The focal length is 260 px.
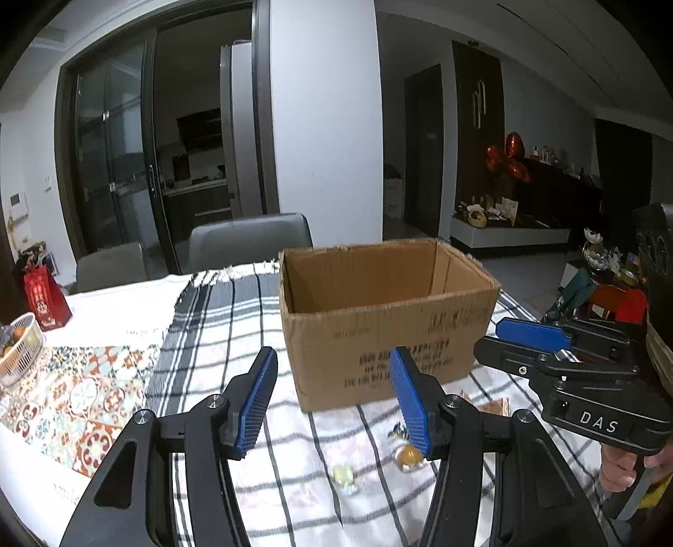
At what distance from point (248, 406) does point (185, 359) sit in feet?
1.216

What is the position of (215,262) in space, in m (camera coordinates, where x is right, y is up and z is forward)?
(-0.342, 0.067, 0.696)

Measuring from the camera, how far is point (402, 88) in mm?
2723

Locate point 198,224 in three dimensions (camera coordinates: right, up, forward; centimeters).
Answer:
(-181.3, 82.5, 307.1)

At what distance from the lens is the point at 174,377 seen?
33.2cm

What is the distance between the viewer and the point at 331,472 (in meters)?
0.217

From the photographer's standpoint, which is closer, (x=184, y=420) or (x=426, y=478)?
(x=184, y=420)

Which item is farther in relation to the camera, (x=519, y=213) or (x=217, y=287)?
(x=519, y=213)

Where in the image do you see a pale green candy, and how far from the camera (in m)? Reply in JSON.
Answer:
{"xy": [343, 475], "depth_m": 0.208}

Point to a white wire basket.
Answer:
(17, 354)

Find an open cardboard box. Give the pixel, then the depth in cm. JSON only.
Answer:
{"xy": [379, 320], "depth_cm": 22.6}

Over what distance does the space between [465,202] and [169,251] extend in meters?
2.684

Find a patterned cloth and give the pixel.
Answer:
(71, 403)

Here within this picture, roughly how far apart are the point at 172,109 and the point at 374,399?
13.011 feet

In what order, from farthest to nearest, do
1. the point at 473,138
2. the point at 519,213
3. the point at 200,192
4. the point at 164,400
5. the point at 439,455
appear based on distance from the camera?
the point at 200,192 → the point at 519,213 → the point at 473,138 → the point at 164,400 → the point at 439,455

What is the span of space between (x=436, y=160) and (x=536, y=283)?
5.613 feet

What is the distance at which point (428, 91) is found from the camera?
222.3cm

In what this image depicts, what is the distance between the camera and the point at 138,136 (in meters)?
1.029

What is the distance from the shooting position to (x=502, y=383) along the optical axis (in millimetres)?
297

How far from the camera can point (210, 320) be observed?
0.465 metres

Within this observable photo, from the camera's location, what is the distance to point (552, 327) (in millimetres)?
125

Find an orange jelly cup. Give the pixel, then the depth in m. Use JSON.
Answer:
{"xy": [409, 456], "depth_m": 0.221}

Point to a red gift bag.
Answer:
[44, 301]
